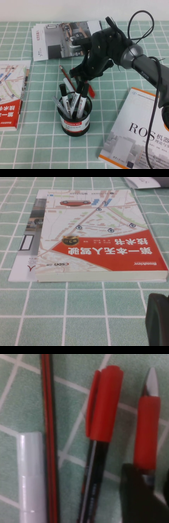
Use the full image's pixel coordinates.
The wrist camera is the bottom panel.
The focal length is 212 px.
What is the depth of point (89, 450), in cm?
12.5
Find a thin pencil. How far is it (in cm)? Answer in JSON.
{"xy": [48, 424], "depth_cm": 13.0}
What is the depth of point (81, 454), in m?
0.132
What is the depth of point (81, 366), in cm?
13.0
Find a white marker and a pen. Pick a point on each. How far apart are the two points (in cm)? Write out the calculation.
White marker: pixel (31, 473), depth ≈ 12.3 cm
Pen: pixel (146, 426), depth ≈ 11.3 cm
Difference across the image ≈ 6.8 cm
Depth difference = 12.3 - 11.3 = 1.0 cm
Total distance = √(difference across the image² + depth difference²) = √(6.8² + 1.0²) = 6.9 cm
